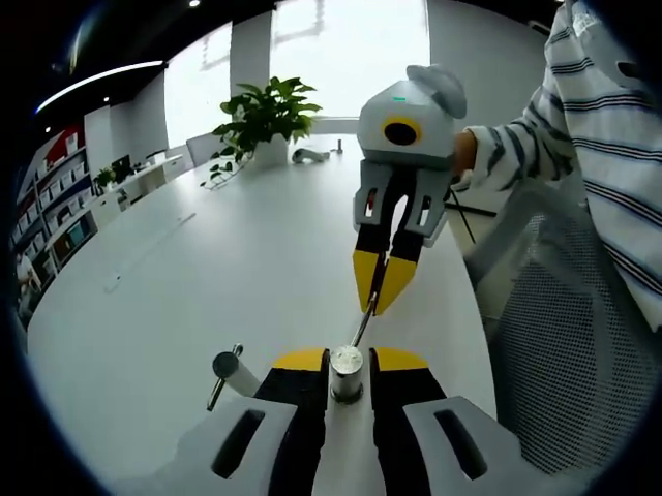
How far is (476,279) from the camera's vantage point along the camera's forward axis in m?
0.281

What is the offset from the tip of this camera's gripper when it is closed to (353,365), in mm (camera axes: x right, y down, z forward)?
(1, 6, -1)

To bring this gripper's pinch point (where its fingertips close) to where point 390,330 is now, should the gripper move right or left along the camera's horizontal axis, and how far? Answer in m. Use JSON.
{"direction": "right", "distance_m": 0.041}

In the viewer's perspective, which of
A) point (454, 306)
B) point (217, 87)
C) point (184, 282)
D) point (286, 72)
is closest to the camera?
point (454, 306)

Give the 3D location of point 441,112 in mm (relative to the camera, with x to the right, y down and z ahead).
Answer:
(64, -95, 115)

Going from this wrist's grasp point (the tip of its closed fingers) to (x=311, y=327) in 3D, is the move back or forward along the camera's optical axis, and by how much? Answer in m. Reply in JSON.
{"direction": "forward", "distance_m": 0.092}

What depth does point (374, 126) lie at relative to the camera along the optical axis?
13.6 centimetres

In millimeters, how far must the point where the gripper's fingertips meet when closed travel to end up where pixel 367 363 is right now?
74

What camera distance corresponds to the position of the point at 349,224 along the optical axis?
37.3 cm

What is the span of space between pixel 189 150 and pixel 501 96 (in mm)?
2848

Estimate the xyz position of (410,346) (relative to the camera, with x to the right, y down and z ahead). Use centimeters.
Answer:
(6.1, 8.8, 18.8)

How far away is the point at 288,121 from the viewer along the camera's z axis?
2.158ft

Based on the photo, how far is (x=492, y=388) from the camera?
0.139m

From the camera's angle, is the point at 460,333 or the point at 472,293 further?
the point at 472,293

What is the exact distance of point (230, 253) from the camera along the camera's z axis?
1.008 ft

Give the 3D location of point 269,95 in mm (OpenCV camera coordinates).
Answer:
(-280, -579, 613)

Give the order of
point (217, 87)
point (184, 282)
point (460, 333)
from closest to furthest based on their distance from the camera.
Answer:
point (460, 333), point (184, 282), point (217, 87)

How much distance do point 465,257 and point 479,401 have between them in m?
0.214

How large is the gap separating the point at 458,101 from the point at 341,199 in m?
0.361

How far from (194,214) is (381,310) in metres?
0.502

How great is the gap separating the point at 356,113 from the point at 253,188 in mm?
2000

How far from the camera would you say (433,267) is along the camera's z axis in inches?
11.08

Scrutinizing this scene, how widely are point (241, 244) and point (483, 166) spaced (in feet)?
1.197

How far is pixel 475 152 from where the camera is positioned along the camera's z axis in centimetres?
20.2

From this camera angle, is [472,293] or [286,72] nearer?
[472,293]

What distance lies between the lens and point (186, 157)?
2649mm

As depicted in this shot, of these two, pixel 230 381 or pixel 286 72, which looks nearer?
pixel 230 381
